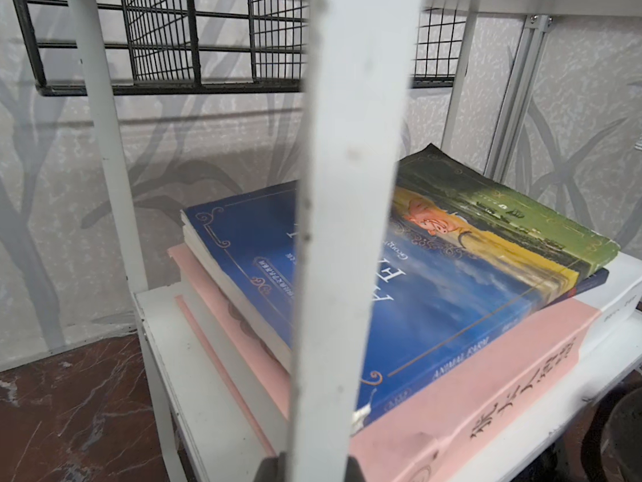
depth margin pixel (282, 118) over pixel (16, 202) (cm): 14
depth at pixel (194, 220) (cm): 20
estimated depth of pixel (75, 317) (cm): 46
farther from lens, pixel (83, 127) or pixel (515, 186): pixel (515, 186)
